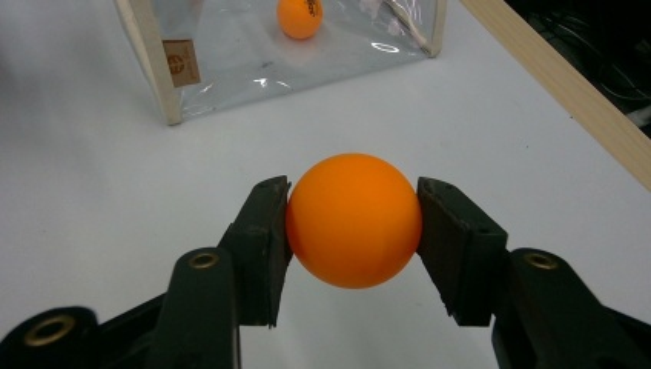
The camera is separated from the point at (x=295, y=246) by 0.080 metres.
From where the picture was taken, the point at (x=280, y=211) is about 0.075 metres away.
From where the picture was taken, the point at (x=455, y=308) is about 0.071 metres away.
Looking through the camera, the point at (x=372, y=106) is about 0.278 metres away.
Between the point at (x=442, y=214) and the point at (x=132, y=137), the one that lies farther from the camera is the point at (x=132, y=137).
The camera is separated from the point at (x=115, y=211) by 0.205 metres.
